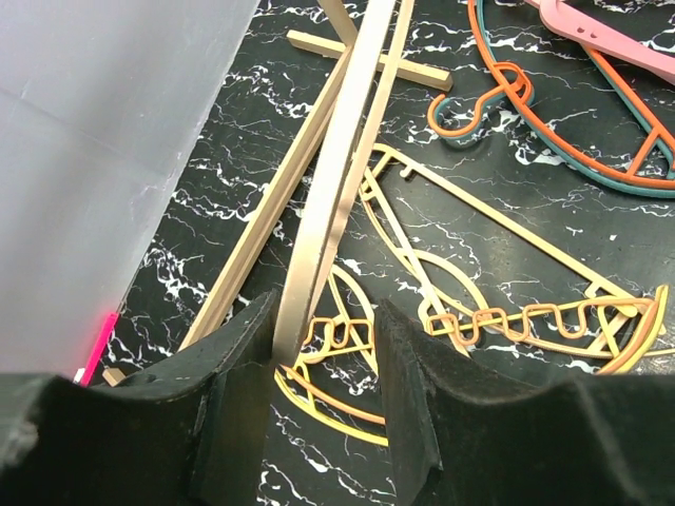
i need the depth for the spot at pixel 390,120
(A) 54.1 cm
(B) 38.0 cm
A
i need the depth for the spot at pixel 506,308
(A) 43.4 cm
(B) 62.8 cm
A
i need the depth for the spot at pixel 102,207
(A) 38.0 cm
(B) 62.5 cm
B
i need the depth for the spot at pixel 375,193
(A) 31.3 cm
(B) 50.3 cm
B
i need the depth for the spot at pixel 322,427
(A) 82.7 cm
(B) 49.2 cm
B
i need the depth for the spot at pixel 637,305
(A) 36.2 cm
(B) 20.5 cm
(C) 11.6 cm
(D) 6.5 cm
A
